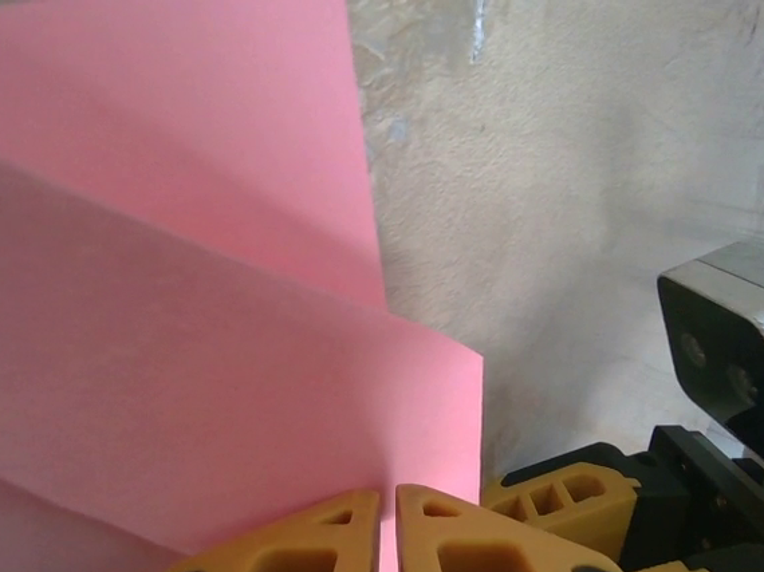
fingertip-to-thin pink-red creased paper sheet near 189,367 distance ... 2 inches
